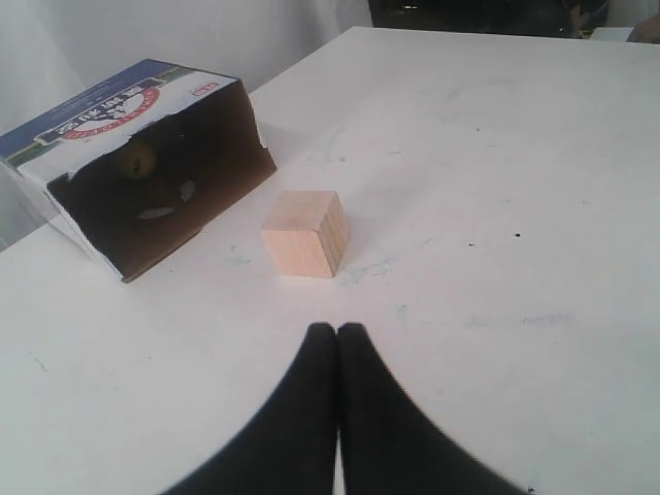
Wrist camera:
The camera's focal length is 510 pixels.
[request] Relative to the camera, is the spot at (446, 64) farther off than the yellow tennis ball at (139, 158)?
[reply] Yes
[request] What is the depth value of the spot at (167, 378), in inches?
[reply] The depth is 17.2 inches.
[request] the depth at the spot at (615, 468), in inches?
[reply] The camera is 11.6 inches from the spot at (615, 468).
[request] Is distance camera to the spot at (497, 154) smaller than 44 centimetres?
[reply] No
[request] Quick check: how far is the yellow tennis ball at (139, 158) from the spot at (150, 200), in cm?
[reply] Close to 4.8 centimetres.
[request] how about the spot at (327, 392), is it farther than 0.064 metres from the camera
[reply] Yes
